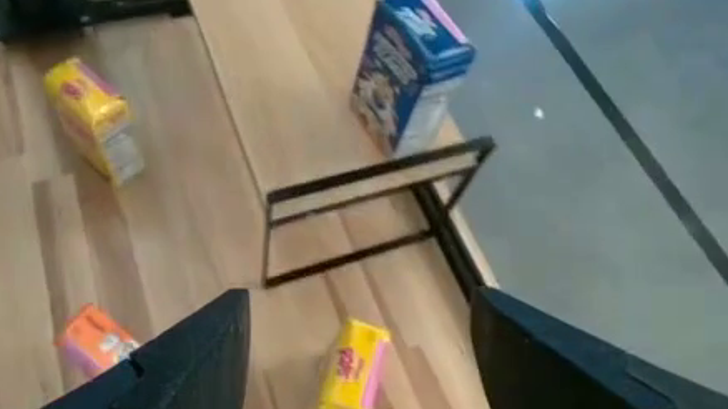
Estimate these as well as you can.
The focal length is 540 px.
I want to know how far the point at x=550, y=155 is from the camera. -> It's 74.9in away.
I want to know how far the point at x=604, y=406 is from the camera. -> It's 2.6in away.
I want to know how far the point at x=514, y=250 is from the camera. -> It's 65.9in away.
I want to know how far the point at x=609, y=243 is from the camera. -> It's 69.5in away.
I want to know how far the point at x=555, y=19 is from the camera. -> It's 90.0in away.
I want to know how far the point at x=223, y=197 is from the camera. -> It's 23.5in away.
